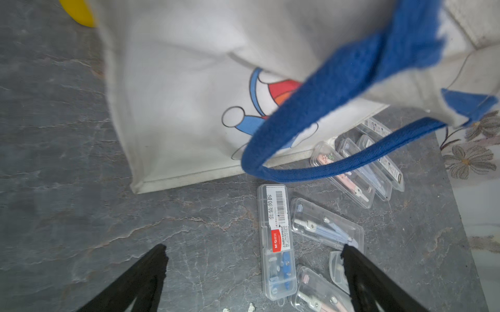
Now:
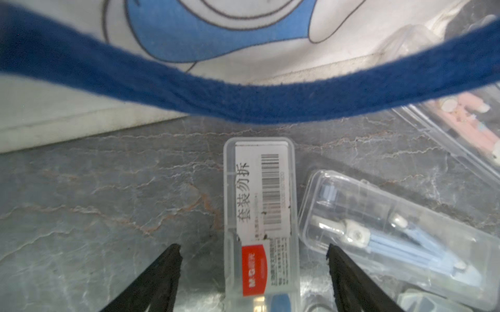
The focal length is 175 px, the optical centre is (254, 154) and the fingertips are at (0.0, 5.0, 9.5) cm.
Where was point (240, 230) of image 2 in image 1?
[270, 223]
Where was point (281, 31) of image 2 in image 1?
[284, 145]
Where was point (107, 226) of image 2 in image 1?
[206, 227]
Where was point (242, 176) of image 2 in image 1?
[269, 200]
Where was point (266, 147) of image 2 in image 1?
[277, 188]
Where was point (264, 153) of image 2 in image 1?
[277, 190]
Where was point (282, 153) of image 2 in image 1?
[283, 190]
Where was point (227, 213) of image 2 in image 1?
[264, 216]
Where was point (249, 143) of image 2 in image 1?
[271, 186]
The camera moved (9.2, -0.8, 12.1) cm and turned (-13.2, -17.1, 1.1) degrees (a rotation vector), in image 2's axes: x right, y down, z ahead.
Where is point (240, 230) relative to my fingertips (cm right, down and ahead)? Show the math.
In image 1: (270, 223)
Lens distortion: small
With the camera's turn undone = (270, 223) rotated by (13.2, 17.1, -1.1) degrees = (324, 182)
Disparity in x = 324 - 240 = 84 px
Pixels from centre = 324 - 254 = 70 px
Depth = (focal length * move right - pixels from centre * move ahead) / disparity = (175 * 9.2 - 70 * 12.1) / 84 = (1610 - 847) / 84 = 763 / 84 = 9.1 cm
Right of the camera ≈ -0.7 cm
Down from the camera ≈ 3.7 cm
From the fingertips = (right, down, depth) - fingertips = (-0.7, 3.7, 9.1) - (0.0, 5.0, 9.5) = (-0.7, -1.3, -0.4) cm
Between the fingers? maybe
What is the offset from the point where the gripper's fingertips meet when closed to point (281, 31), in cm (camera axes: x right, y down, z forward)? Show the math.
In image 1: (284, 145)
Lens distortion: small
With the camera's turn undone = (284, 145) rotated by (13.2, 17.1, -1.1) degrees = (345, 99)
Disparity in y = 99 - 31 = 68 px
Pixels from centre = 99 - 154 = -55 px
Depth = (focal length * move down - pixels from centre * move ahead) / disparity = (175 * (-0.8) - (-55) * 12.1) / 68 = (-140 - (-665.5)) / 68 = 525.5 / 68 = 7.7 cm
Right of the camera ≈ 1.2 cm
Down from the camera ≈ -5.1 cm
From the fingertips = (right, down, depth) - fingertips = (1.2, -5.1, 7.7) - (0.0, 5.0, 9.5) = (1.2, -10.1, -1.8) cm
Between the fingers? no
